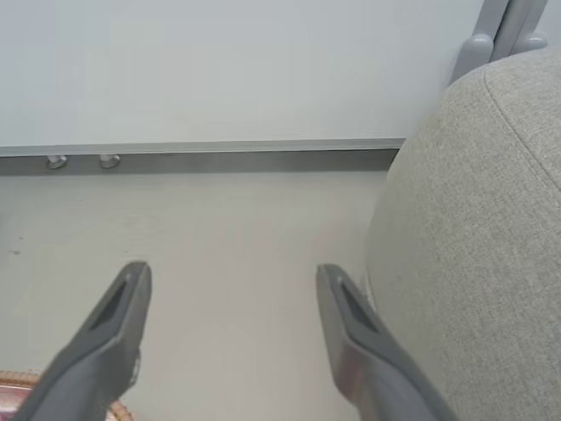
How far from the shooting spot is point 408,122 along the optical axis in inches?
26.16

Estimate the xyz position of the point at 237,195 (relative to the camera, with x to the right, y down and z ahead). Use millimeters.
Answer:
(-73, -24, 698)

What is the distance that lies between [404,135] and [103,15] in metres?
0.46

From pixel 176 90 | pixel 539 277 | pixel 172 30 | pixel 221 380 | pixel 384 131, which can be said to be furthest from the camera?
pixel 384 131

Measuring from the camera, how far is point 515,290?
0.23 metres

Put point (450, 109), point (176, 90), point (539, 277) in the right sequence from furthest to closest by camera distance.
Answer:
point (176, 90) → point (450, 109) → point (539, 277)

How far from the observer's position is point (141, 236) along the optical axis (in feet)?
2.06

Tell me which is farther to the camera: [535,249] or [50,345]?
[50,345]

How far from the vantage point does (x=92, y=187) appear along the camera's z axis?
705mm

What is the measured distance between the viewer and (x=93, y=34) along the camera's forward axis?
53.8cm

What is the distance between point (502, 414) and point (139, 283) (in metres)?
0.20

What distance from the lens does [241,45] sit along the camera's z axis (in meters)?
0.57

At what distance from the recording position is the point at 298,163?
0.76 meters

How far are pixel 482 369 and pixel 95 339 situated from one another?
0.22 meters

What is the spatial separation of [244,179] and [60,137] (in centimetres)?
31.3

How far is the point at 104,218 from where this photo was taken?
25.64 inches

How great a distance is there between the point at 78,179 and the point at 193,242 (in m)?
0.27

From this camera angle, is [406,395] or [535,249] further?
[535,249]

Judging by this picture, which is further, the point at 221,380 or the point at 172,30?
the point at 172,30

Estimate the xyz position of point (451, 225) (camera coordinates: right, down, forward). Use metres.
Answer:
(0.107, 0.010, 0.284)

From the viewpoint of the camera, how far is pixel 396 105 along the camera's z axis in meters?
0.65

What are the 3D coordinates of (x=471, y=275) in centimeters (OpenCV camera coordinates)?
(10.9, 3.8, 25.6)

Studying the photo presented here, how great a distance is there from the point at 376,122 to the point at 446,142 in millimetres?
355
